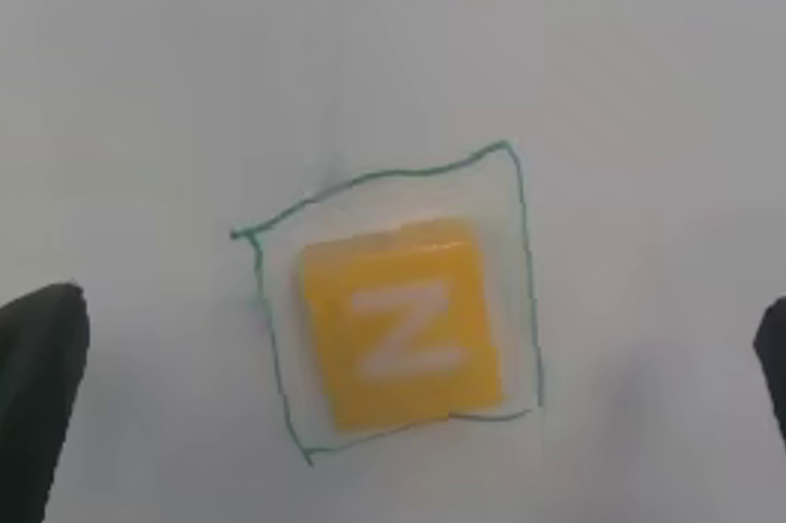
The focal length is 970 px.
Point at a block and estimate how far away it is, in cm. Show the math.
Location: (390, 282)
Opposite edges: (384, 232), (420, 420)
Apparent size = √((420 − 384)² + (420 − 232)²) = 191 px
True size ≈ 3.5 cm
Distance = focal length × true size / apparent size = 970 × 3.5 / 191 = 17.8 cm
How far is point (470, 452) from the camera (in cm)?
18.7
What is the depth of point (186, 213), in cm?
16.7
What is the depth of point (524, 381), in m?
0.18
